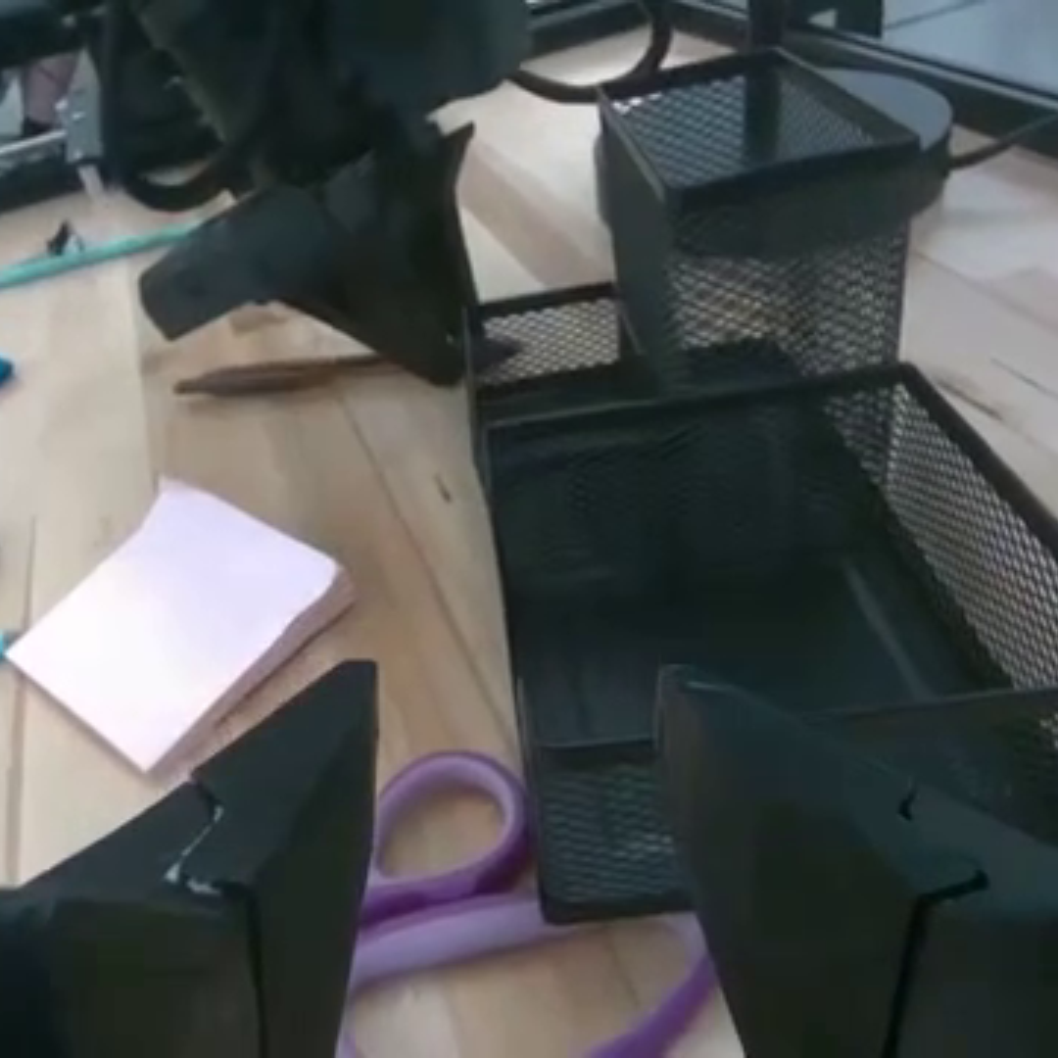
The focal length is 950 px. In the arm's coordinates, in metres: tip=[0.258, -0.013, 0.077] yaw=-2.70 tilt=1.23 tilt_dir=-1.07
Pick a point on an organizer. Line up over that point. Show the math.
Organizer: at (812, 589)
Going straight down, the gripper lands at: (577, 1057)
Error right in the image ≈ 0.072 m
Error up in the image ≈ 0.105 m
Image right, in the arm's axes = (cos(yaw), sin(yaw)) = (cos(-2.70), sin(-2.70)) = (-0.904, -0.427)
Image up, in the arm's axes = (-sin(yaw), cos(yaw)) = (0.427, -0.904)
Move = error right × image right + error up × image up = 0.072 × (-0.904, -0.427) + 0.105 × (0.427, -0.904) = (-0.020, -0.126) m
New position = tip + move = (0.258, -0.013) + (-0.020, -0.126) = (0.238, -0.139) m
Length of the move = √((-0.020)² + (-0.126)²) = 0.128 m
Lined up before the move (within 0.02 m)? 0.128 ≥ 0.02, so no
